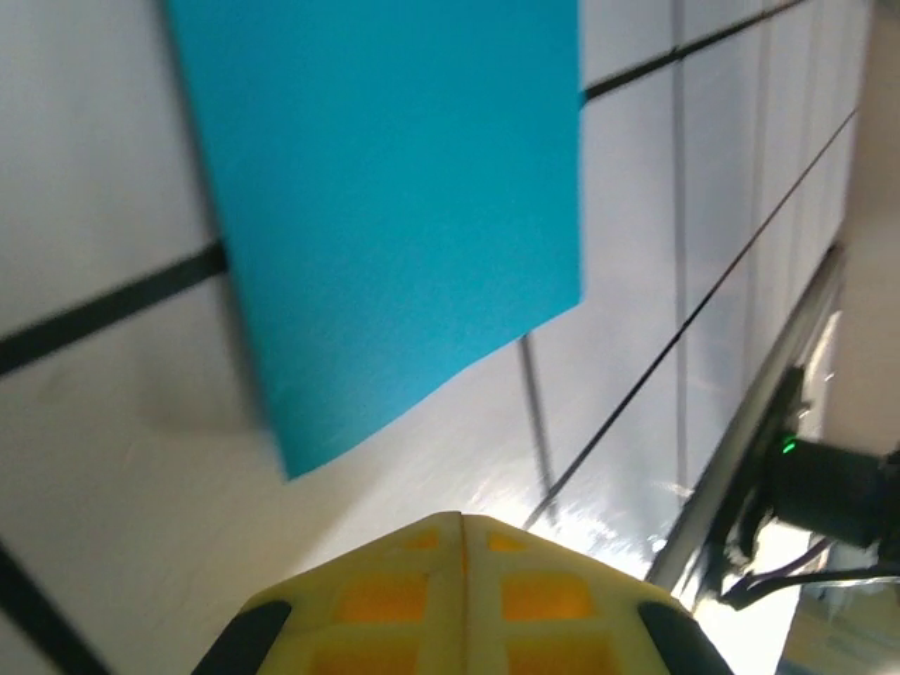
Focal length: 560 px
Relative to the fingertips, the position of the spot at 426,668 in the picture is lower.
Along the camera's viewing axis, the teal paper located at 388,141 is 3.7 inches out.
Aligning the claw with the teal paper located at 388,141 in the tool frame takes 0.4 inches to the left and 2.4 inches up.
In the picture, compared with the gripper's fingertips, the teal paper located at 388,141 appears higher.
